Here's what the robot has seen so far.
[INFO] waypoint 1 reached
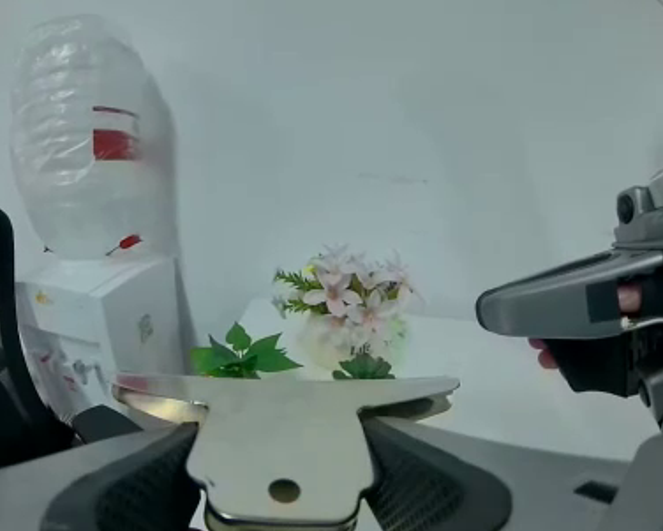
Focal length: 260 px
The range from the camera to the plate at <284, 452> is seven centimetres.
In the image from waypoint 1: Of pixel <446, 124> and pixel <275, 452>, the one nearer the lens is pixel <275, 452>.
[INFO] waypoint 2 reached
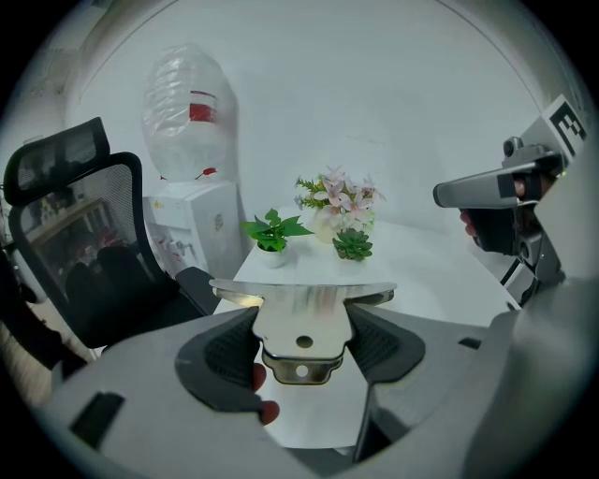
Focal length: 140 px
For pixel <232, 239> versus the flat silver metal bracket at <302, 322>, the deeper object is pixel <232, 239>.
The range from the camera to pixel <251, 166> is fifty-four centimetres.
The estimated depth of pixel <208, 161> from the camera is forty-two centimetres.
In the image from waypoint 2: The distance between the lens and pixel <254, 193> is sixty centimetres.
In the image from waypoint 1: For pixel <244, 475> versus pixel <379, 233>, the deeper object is pixel <379, 233>.
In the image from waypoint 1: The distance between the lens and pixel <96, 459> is four centimetres.
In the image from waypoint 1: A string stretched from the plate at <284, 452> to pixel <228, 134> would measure sixty-four centimetres.
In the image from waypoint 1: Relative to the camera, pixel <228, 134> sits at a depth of fifty-five centimetres.
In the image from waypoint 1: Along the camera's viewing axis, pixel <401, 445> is seven centimetres out.
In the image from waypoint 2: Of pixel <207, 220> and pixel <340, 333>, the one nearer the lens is pixel <340, 333>.
